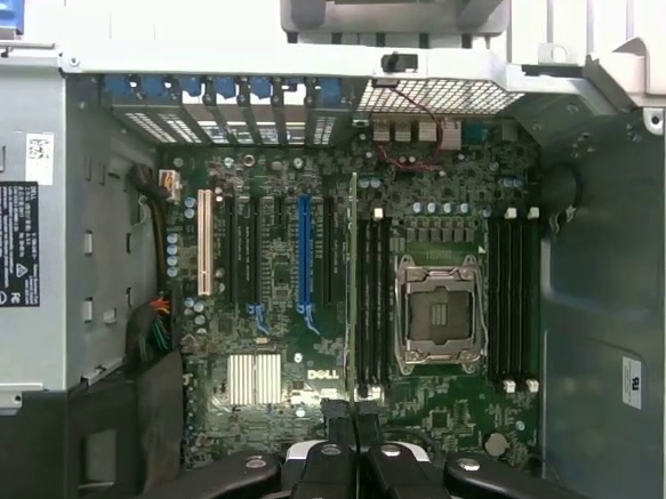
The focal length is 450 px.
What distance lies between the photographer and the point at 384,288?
0.39 m

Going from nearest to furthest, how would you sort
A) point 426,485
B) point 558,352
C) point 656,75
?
point 426,485, point 656,75, point 558,352

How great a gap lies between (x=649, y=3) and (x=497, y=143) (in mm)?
212

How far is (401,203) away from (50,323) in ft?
0.89

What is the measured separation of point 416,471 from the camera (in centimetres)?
9.0

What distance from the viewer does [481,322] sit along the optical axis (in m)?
0.39

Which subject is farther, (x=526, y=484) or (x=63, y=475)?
(x=63, y=475)

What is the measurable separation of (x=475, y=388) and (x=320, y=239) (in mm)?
189

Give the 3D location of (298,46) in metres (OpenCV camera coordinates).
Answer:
(-0.018, -0.106, 0.232)

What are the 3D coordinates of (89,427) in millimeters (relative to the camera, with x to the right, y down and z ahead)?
(-131, 96, 238)

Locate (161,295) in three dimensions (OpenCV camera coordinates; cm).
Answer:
(-13.3, 3.6, 34.8)

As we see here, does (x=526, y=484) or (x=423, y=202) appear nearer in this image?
(x=526, y=484)

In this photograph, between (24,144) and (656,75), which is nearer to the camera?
(24,144)

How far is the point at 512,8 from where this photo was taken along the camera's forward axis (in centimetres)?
41.4

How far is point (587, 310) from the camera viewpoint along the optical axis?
0.33 m

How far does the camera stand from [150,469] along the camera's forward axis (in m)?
0.28

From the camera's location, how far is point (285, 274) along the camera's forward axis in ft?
1.25

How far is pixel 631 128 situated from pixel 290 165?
0.800 feet

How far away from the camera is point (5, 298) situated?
0.23 m

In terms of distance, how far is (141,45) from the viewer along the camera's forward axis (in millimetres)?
225

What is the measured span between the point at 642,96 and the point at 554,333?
0.664 feet

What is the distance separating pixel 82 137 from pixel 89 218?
46 millimetres

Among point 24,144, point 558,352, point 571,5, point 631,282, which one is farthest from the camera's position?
point 571,5
